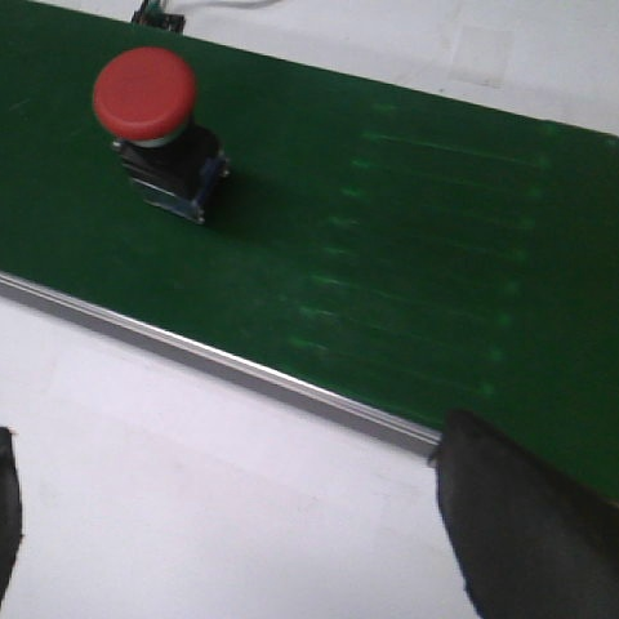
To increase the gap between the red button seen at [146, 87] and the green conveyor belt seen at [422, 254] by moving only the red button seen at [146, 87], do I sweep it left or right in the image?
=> left
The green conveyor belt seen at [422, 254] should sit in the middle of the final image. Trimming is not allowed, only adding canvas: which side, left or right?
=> right
